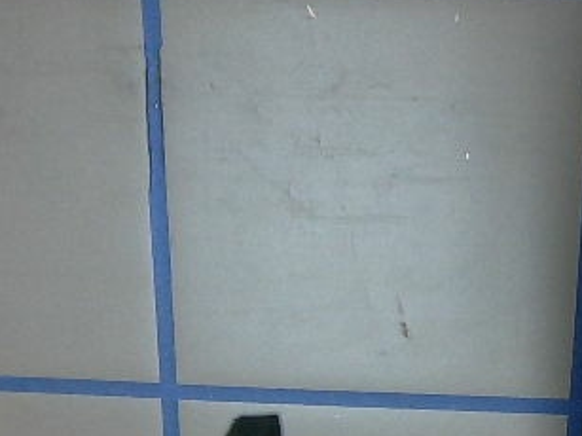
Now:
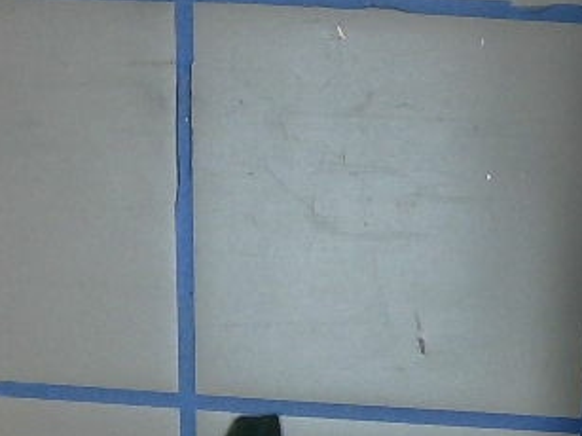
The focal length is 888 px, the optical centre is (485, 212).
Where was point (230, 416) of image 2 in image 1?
[215, 407]
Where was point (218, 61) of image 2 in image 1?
[187, 44]
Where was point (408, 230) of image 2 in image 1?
[387, 212]
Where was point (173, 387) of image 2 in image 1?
[154, 377]
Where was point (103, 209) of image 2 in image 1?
[76, 198]
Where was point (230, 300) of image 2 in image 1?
[208, 288]
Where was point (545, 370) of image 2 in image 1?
[530, 352]
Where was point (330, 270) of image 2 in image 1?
[309, 255]
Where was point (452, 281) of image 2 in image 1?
[433, 263]
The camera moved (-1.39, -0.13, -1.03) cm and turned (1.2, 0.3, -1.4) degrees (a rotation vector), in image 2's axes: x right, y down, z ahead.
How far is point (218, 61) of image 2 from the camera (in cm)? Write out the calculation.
In image 1: (187, 44)
Lens distortion: small
Corrected for the turn = (187, 44) rotated by (-1.2, -0.3, 1.4) degrees = (187, 56)
Shift in x = 187 - 218 = -31 px
Pixels from centre = 187 - 485 = -298 px
Depth = (focal length × move right - pixels from centre × move ahead) / shift = (888 × (-1.39) - (-298) × (-1.03)) / (-31) = (-1234.32 - 306.94) / (-31) = -1541.26 / (-31) = 49.7 cm
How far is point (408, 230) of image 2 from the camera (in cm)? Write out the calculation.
In image 1: (387, 212)
Lens distortion: small
Corrected for the turn = (387, 212) rotated by (-1.2, -0.3, 1.4) degrees = (382, 228)
Shift in x = 382 - 408 = -26 px
Pixels from centre = 382 - 485 = -103 px
Depth = (focal length × move right - pixels from centre × move ahead) / shift = (888 × (-1.39) - (-103) × (-1.03)) / (-26) = (-1234.32 - 106.09) / (-26) = -1340.41 / (-26) = 51.6 cm
